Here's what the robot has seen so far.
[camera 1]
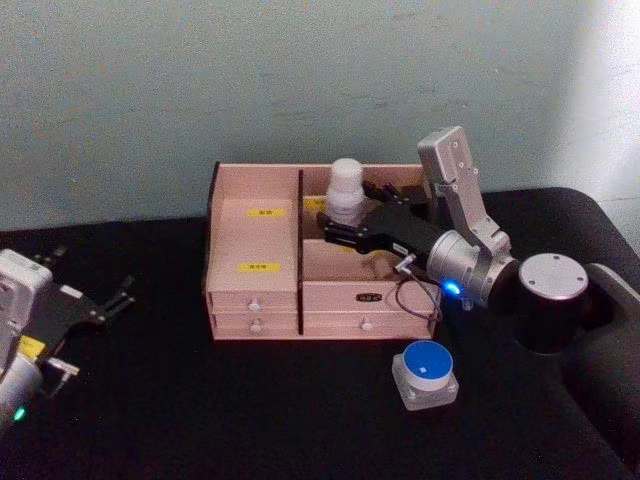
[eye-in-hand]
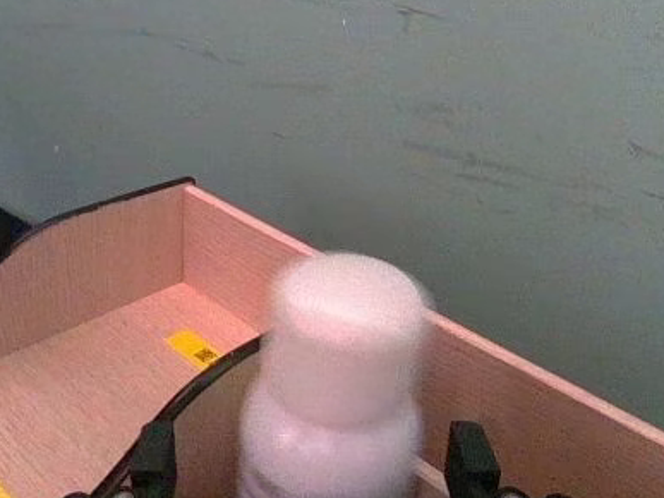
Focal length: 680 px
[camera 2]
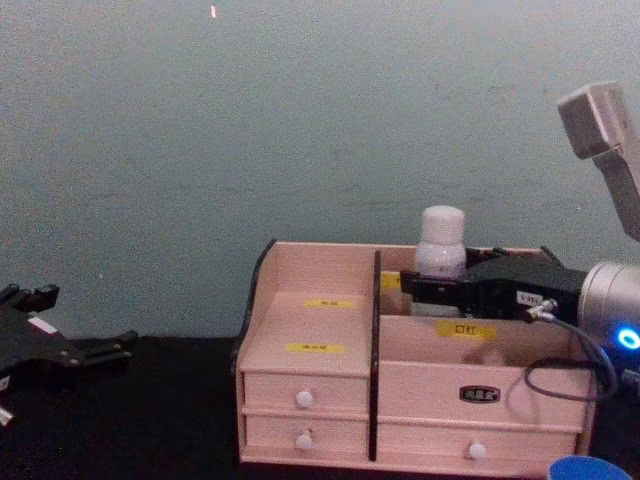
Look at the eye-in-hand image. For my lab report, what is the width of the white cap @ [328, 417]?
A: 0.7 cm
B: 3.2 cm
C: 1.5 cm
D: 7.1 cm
B
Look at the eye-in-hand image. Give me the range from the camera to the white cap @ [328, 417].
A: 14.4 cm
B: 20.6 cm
A
